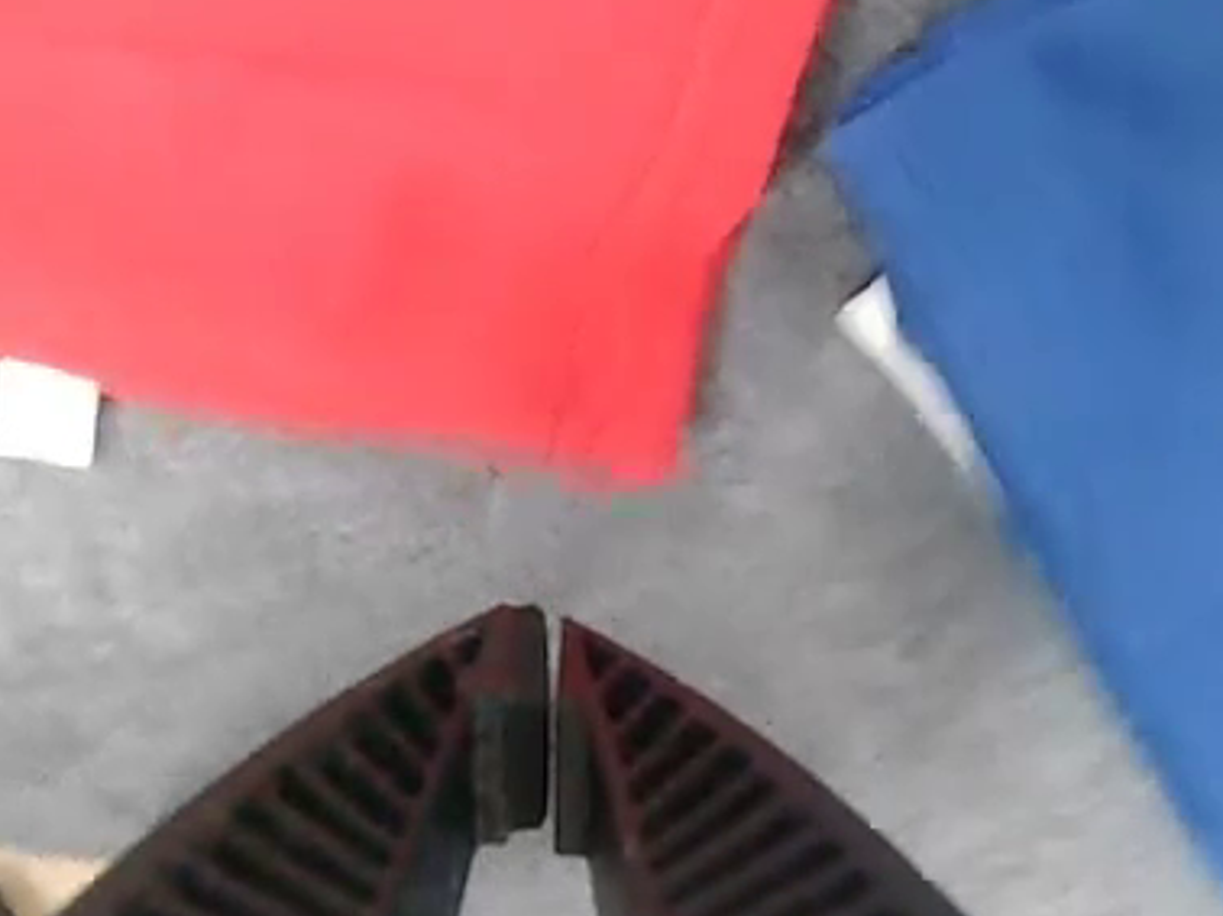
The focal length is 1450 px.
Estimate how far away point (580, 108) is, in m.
0.221
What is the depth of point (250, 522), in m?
0.239
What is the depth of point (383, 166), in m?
0.223
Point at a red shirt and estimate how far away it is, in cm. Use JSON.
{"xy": [257, 27], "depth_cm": 21.6}
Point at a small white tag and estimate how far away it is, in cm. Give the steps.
Pixel: (46, 412)
Endpoints: (38, 459), (52, 370)
Span in the image = √((52 - 38)² + (459 - 370)²) = 90 px
Physical span ≈ 1.5 cm
Distance from the camera = focal length · physical span / span in the image = 1450 · 1.5 / 90 = 24.2 cm
